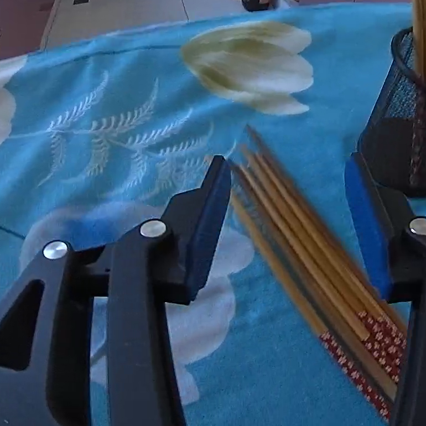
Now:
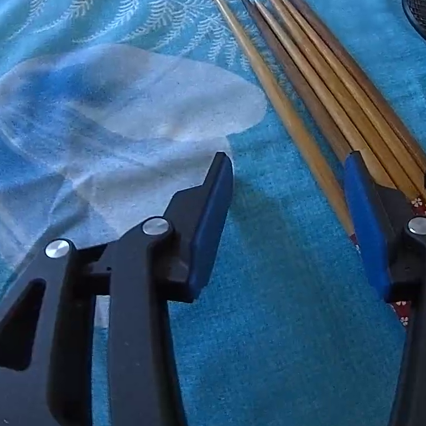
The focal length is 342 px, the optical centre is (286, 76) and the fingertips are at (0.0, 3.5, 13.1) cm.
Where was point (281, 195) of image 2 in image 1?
[269, 312]
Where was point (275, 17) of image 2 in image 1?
[255, 179]
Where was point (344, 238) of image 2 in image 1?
[314, 338]
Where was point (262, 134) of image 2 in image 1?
[252, 272]
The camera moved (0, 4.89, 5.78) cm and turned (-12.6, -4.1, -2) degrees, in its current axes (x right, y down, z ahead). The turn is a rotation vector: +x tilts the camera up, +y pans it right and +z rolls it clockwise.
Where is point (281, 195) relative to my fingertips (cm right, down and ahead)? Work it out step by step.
Match in image 1: (269, 312)
Lens distortion: too large to triangulate
Estimated depth ≈ 12.3 cm
Right of the camera ≈ -0.2 cm
Down from the camera ≈ 4.5 cm
From the fingertips = (right, down, depth) - fingertips = (-0.2, 4.5, 12.3) - (0.0, 3.5, 13.1) = (-0.2, 1.0, -0.8) cm
Is that point where the fingertips would close? yes
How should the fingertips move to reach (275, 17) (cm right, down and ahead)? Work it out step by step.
Match in image 1: (255, 179)
Lens distortion: small
With the camera's turn undone = (255, 179) rotated by (12.6, 4.1, 2) degrees = (278, 100)
Shift in y = 100 - 17 = 83 px
Pixels from centre = 100 - 76 = 24 px
Depth = (focal length * move down - pixels from centre * move ahead) / shift = (342 * 4.89 - 24 * 5.78) / 83 = (1672.38 - 138.72) / 83 = 1533.66 / 83 = 18.5 cm
Right of the camera = (x - centre x) * depth / focal length = (275 - 286) * 18.5 / 342 = -0.6 cm
Down from the camera = (y - centre y) * depth / focal length = (17 - 76) * 18.5 / 342 = -3.2 cm
From the fingertips = (right, down, depth) - fingertips = (-0.6, -3.2, 18.5) - (0.0, 3.5, 13.1) = (-0.6, -6.7, 5.4) cm
Is that point where the fingertips would close? no
